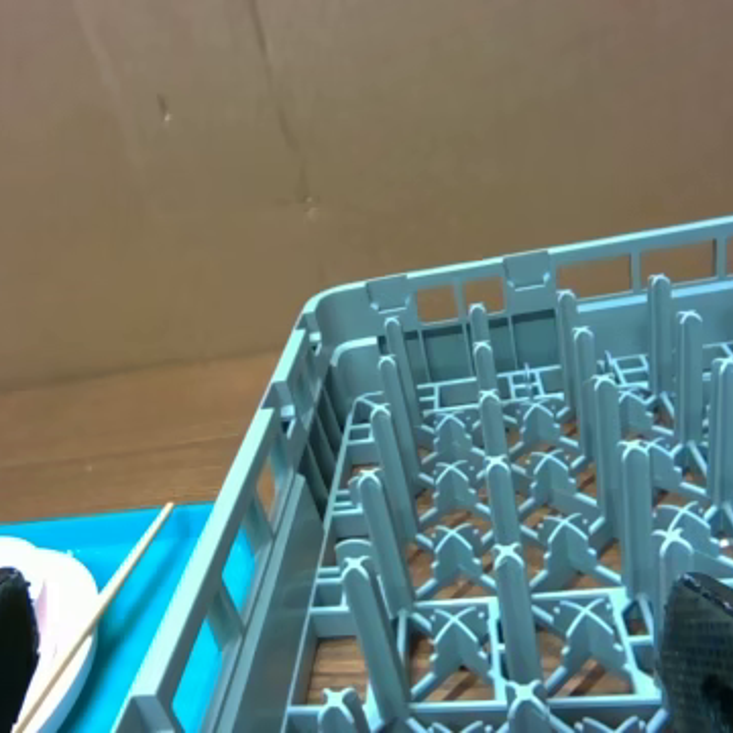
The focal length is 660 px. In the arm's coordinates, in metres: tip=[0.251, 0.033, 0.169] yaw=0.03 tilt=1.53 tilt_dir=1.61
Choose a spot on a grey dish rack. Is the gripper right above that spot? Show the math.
Grey dish rack: pixel (693, 424)
Going straight down, the gripper lands: below the picture
Error right in the picture ≈ 0.157 m
Error up in the picture ≈ 0.238 m
Picture right, in the arm's axes = (cos(yaw), sin(yaw)) = (cos(0.03), sin(0.03)) = (1.000, 0.030)
Picture up, in the arm's axes = (-sin(yaw), cos(yaw)) = (-0.030, 1.000)
Move = error right × picture right + error up × picture up = 0.157 × (1.000, 0.030) + 0.238 × (-0.030, 1.000) = (0.150, 0.243) m
Goal = tip + move = (0.251, 0.033) + (0.150, 0.243) = (0.401, 0.276) m
Length of the move = √(0.150² + 0.243²) = 0.286 m
Lined up (within 0.02 m)? 0.286 ≥ 0.02, so no
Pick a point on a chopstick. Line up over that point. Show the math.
Chopstick: pixel (141, 546)
Going straight down, the gripper lands: below the picture
Error right in the picture ≈ -0.157 m
Error up in the picture ≈ 0.217 m
Picture right, in the arm's axes = (cos(yaw), sin(yaw)) = (cos(0.03), sin(0.03)) = (1.000, 0.030)
Picture up, in the arm's axes = (-sin(yaw), cos(yaw)) = (-0.030, 1.000)
Move = error right × picture right + error up × picture up = -0.157 × (1.000, 0.030) + 0.217 × (-0.030, 1.000) = (-0.164, 0.212) m
Goal = tip + move = (0.251, 0.033) + (-0.164, 0.212) = (0.087, 0.245) m
Length of the move = √((-0.164)² + 0.212²) = 0.268 m
Lined up already (within 0.02 m)? 0.268 ≥ 0.02, so no
